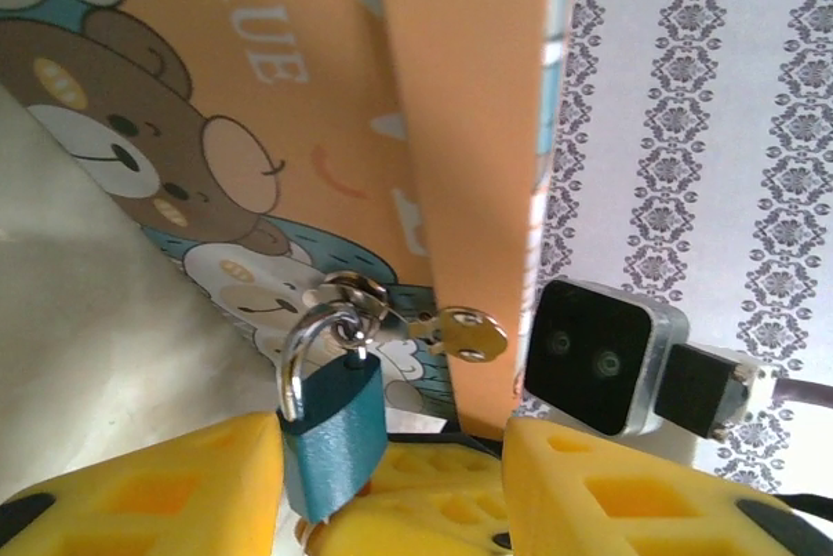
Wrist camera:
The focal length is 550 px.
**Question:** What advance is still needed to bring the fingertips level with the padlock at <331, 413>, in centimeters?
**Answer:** 0.7 centimeters

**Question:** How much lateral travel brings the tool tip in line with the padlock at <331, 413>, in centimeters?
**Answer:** Left: 1.1 centimeters

